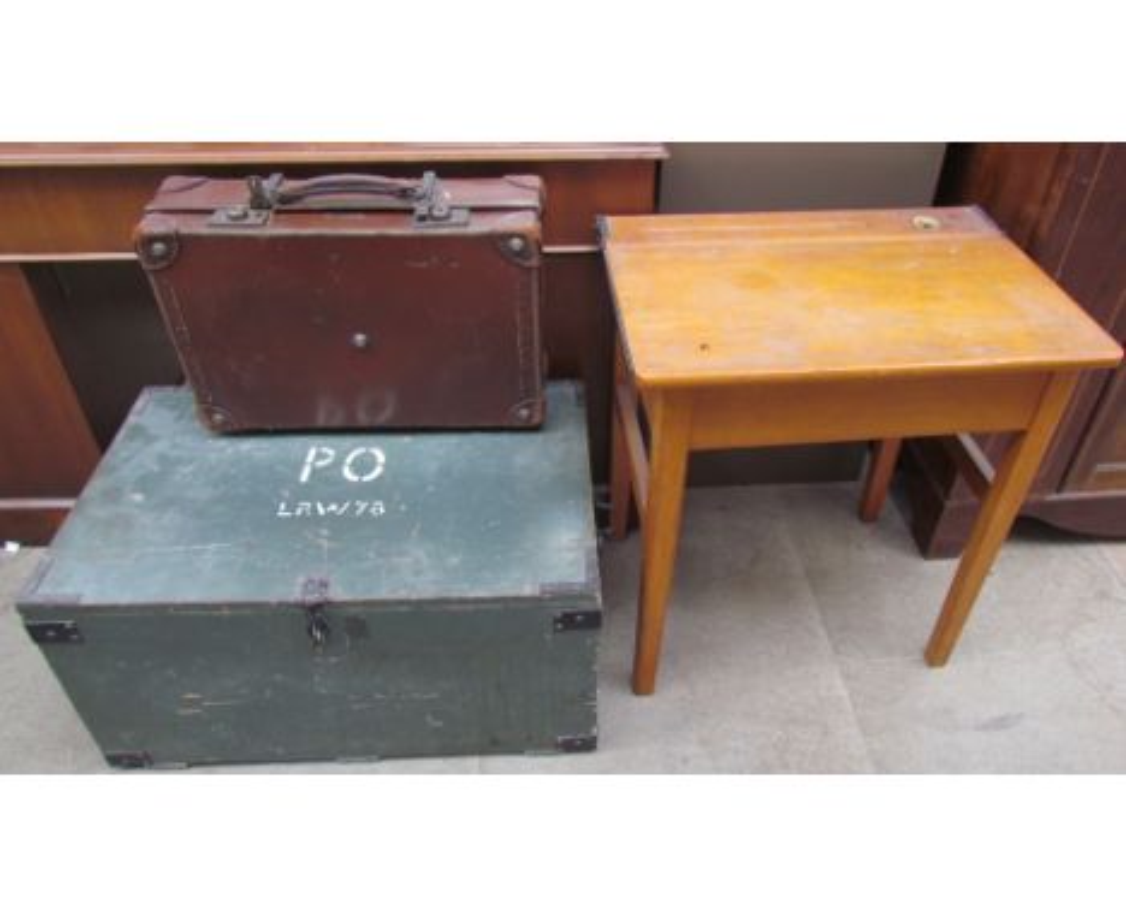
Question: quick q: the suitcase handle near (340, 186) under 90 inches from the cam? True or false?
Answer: True.

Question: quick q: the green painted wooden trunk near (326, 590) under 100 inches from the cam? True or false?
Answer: True.

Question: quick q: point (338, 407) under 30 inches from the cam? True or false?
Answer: False.

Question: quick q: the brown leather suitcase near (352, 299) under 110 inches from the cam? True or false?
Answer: True.

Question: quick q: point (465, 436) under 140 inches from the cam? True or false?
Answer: True.

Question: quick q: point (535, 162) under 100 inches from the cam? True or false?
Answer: True.

